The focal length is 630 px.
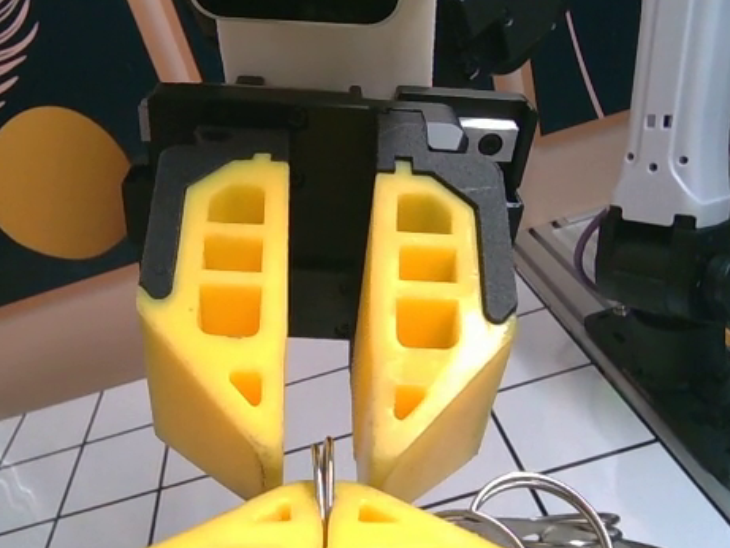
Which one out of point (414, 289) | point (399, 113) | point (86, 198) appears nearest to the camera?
point (414, 289)

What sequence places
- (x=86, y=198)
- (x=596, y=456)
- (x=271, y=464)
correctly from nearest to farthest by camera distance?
(x=271, y=464)
(x=596, y=456)
(x=86, y=198)

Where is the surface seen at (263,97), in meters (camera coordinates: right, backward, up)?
(-0.023, -0.142, 0.040)

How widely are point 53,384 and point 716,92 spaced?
779 mm

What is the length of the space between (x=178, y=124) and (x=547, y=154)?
2.220ft

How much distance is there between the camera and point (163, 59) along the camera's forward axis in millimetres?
653

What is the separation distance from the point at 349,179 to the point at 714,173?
1.134 feet

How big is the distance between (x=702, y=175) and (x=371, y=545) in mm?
408

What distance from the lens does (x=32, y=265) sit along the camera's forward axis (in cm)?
72.4

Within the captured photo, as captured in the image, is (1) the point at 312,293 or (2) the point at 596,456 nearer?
(1) the point at 312,293

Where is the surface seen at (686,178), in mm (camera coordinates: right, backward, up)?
(203, -412, 60)

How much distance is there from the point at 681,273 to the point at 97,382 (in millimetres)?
683

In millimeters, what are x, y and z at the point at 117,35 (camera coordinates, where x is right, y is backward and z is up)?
(-257, -635, 248)

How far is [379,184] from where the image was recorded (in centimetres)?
12.7

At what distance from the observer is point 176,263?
0.359 ft

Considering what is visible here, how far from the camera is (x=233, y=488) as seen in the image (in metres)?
0.102

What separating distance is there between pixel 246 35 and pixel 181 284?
0.069m

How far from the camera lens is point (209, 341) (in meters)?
0.101

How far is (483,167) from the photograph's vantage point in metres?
0.134

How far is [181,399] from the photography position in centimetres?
10.3

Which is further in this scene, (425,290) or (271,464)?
(425,290)

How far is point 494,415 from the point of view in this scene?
527 mm

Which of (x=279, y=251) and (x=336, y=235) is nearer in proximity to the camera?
(x=279, y=251)
